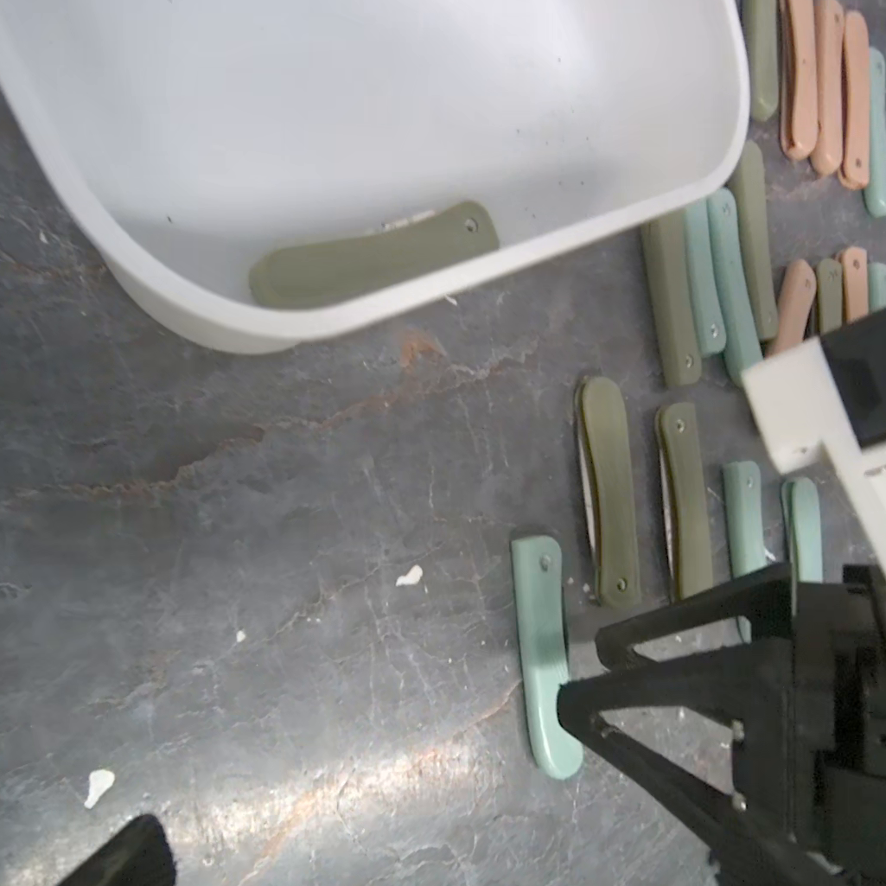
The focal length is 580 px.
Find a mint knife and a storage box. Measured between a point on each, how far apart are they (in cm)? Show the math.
Mint knife: at (543, 614), depth ≈ 24.4 cm
Storage box: at (335, 93), depth ≈ 21.0 cm
Offset across the image ≈ 20.0 cm
Depth offset = 24.4 - 21.0 = 3.4 cm
Distance = √(offset across the image² + depth offset²) = √(20.0² + 3.4²) = 20.3 cm
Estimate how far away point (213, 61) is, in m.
0.191
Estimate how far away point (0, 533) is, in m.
0.163
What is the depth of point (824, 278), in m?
0.342
